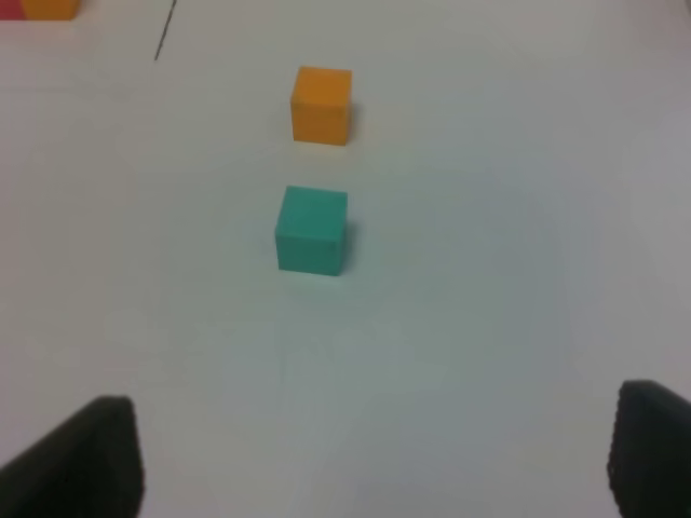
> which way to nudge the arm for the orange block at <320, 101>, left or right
left
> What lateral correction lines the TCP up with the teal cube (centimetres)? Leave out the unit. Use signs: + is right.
-1.7
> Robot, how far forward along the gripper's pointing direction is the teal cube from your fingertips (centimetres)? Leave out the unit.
28.2
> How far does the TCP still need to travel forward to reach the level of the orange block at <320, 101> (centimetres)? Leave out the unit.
38.9
